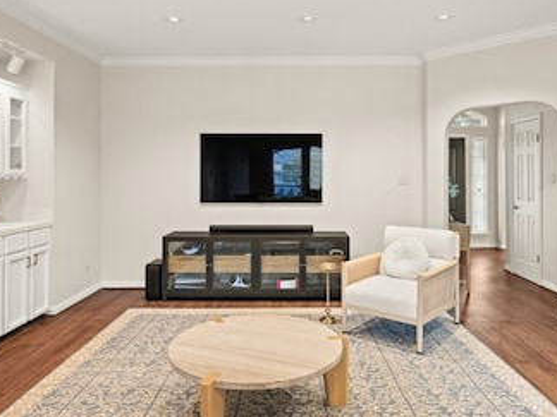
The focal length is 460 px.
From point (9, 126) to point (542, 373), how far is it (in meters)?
4.76

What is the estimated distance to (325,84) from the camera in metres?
5.31

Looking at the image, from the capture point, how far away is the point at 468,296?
16.8 feet

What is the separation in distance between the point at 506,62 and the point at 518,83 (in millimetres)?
246

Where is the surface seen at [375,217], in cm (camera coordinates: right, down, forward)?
(115, 8, 542)

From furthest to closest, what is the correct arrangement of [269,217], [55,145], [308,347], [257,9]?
1. [269,217]
2. [55,145]
3. [257,9]
4. [308,347]

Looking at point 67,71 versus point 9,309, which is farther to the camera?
point 67,71

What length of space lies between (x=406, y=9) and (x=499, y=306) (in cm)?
313

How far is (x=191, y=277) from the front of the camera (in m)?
5.11

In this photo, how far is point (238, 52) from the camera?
16.6 feet

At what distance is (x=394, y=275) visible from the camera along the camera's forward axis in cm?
409

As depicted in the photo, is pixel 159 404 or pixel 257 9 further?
pixel 257 9

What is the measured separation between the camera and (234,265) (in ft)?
16.7

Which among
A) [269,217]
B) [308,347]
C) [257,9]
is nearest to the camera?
[308,347]

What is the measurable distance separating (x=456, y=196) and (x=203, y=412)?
7.26 meters

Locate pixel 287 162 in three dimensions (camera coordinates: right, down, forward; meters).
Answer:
(0.12, -0.57, 5.39)

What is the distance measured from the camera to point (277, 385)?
2.26 metres

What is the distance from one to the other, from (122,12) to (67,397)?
2958mm

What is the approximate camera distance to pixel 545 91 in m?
4.13

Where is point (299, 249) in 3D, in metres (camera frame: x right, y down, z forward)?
(0.24, 0.43, 5.04)

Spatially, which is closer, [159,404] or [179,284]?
[159,404]

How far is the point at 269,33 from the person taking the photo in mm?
4364

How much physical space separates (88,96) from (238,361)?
3.82 m
